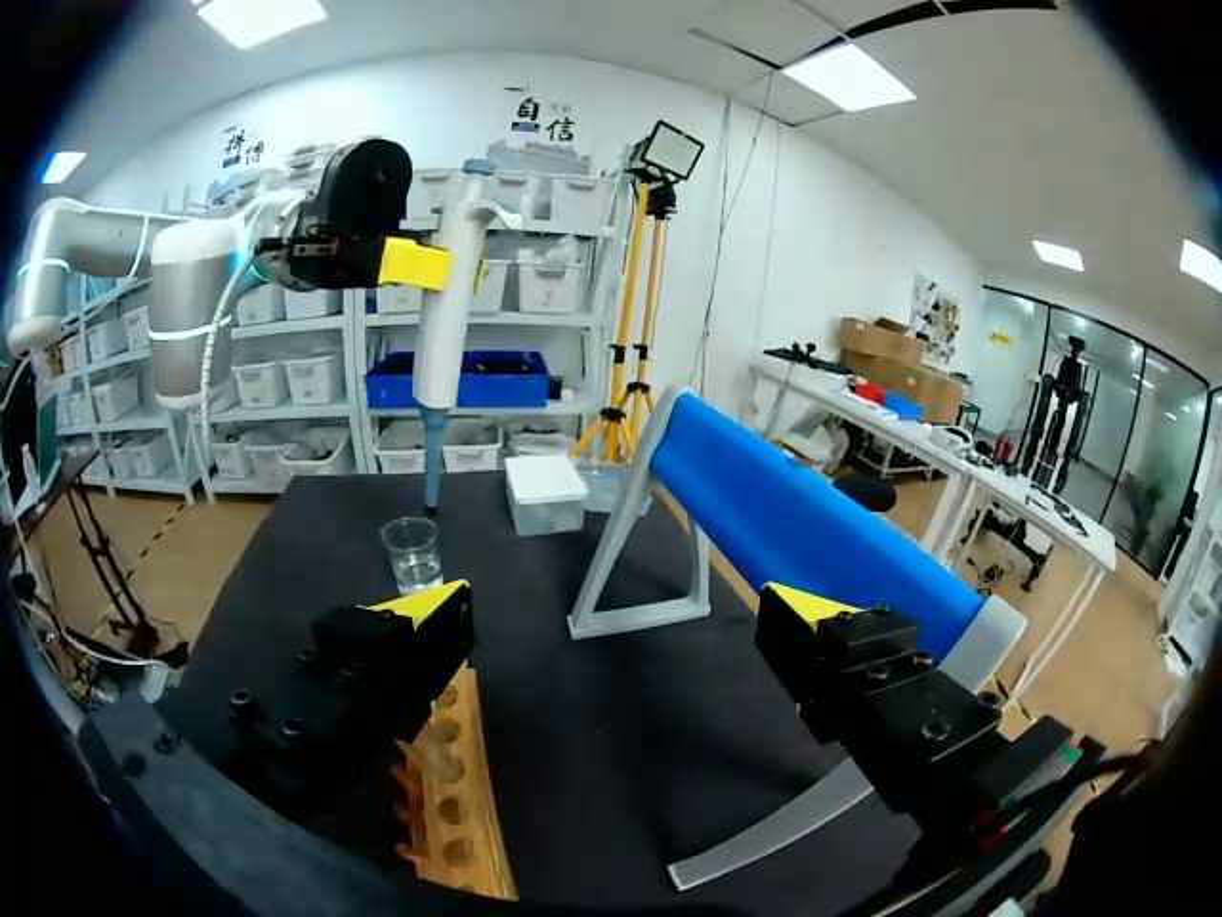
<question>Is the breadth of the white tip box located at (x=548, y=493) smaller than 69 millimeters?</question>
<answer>Nope.</answer>
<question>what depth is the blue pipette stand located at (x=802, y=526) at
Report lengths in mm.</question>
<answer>181 millimeters.</answer>
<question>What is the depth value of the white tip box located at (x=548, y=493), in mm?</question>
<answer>554 millimeters.</answer>
